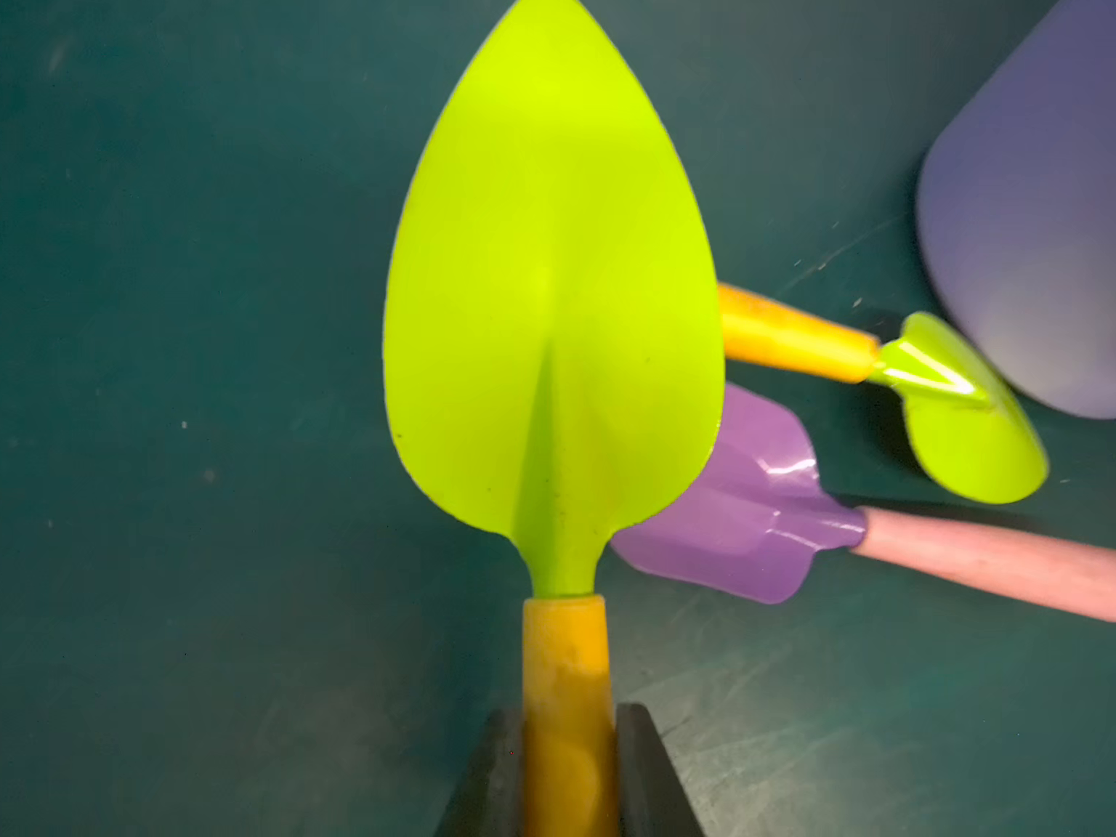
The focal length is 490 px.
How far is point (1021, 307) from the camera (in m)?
0.189
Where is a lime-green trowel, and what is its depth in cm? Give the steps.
Location: (556, 341)
Edges: (387, 411), (721, 411)
Span in the image = 721 − 387 = 334 px
Real span ≈ 6.6 cm
Depth = focal length × real span / span in the image = 490 × 6.6 / 334 = 9.7 cm
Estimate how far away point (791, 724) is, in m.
0.169
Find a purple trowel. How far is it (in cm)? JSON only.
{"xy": [740, 535], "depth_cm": 17.0}
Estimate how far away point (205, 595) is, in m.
0.145
